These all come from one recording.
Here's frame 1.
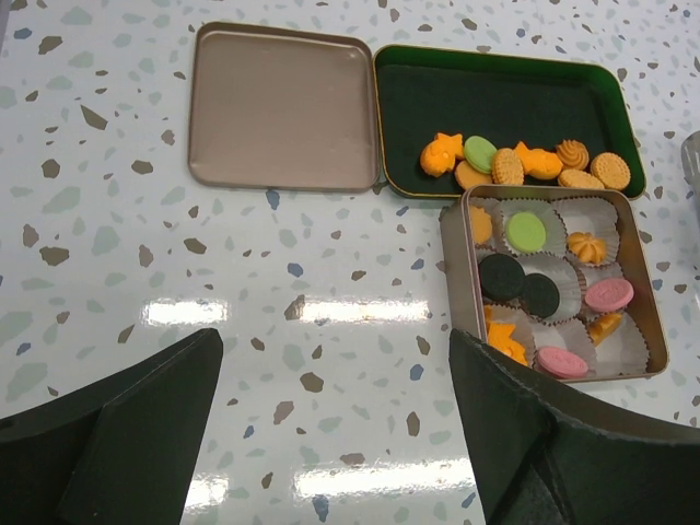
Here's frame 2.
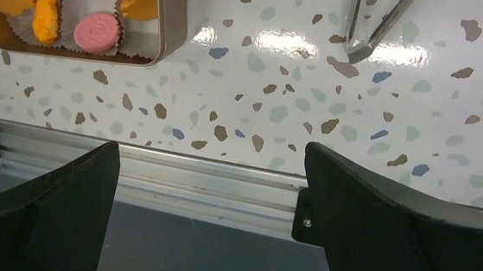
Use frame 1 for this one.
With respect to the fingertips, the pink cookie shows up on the right side of the frame.
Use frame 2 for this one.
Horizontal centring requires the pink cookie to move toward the right.
